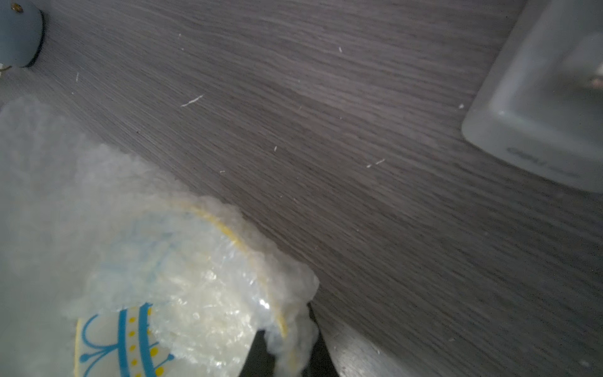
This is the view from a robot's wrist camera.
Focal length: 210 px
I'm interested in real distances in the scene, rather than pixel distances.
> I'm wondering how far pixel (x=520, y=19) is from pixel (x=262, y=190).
approx. 13.7 cm
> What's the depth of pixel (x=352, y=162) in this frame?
approx. 11.0 cm
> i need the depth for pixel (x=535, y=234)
approx. 8.2 cm
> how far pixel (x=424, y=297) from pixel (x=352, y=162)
approx. 6.7 cm
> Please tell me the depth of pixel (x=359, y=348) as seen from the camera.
approx. 10.5 cm
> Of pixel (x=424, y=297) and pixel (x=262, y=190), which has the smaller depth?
pixel (x=424, y=297)
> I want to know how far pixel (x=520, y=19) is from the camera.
approx. 8.6 cm
